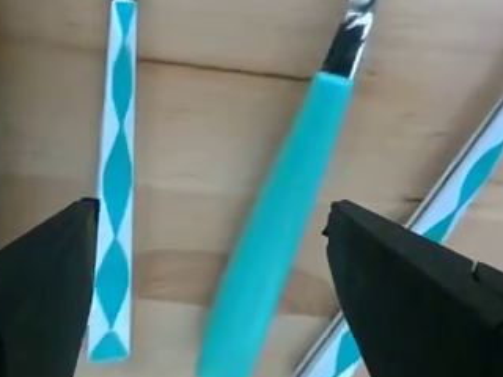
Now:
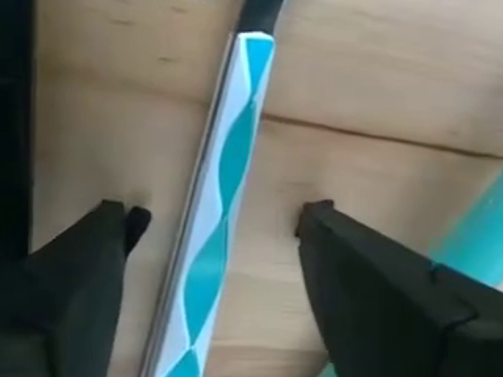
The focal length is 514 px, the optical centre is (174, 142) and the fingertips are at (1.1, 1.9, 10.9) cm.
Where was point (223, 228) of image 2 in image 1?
[122, 140]
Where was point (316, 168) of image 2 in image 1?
[188, 97]
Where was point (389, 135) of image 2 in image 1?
[233, 68]
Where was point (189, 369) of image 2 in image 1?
[118, 260]
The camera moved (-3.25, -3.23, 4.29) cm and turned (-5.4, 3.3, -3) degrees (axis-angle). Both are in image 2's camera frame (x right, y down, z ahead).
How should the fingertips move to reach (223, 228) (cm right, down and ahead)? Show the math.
In image 1: (122, 140)
Lens distortion: small
With the camera's turn undone = (122, 140) rotated by (5.4, -3.3, 3) degrees = (93, 88)
Shift in y = 88 − 228 = -140 px
Pixels from centre = 88 − 142 = -54 px
Depth = (focal length × move down − pixels from centre × move ahead) / shift = (514 × (-3.23) − (-54) × 4.29) / (-140) = (-1660.22 − (-231.66)) / (-140) = -1428.56 / (-140) = 10.2 cm
Right of the camera = (x − centre x) × depth / focal length = (223 − 174) × 10.2 / 514 = 1.0 cm
Down from the camera = (y − centre y) × depth / focal length = (228 − 142) × 10.2 / 514 = 1.7 cm
From the fingertips = (right, down, depth) − fingertips = (1.0, 1.7, 10.2) − (1.1, 1.9, 10.9) = (-0.1, -0.2, -0.7) cm
Between the fingers? yes
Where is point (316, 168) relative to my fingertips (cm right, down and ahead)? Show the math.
In image 1: (188, 97)
Lens distortion: small
With the camera's turn undone = (188, 97) rotated by (5.4, -3.3, 3) degrees = (162, 48)
Shift in x = 162 − 316 = -154 px
Pixels from centre = 162 − 174 = -12 px
Depth = (focal length × move right − pixels from centre × move ahead) / shift = (514 × (-3.25) − (-12) × 4.29) / (-154) = (-1670.5 − (-51.48)) / (-154) = -1619.02 / (-154) = 10.5 cm
Right of the camera = (x − centre x) × depth / focal length = (316 − 174) × 10.5 / 514 = 2.9 cm
Down from the camera = (y − centre y) × depth / focal length = (168 − 142) × 10.5 / 514 = 0.5 cm
From the fingertips = (right, down, depth) − fingertips = (2.9, 0.5, 10.5) − (1.1, 1.9, 10.9) = (1.8, -1.4, -0.4) cm
Between the fingers? maybe
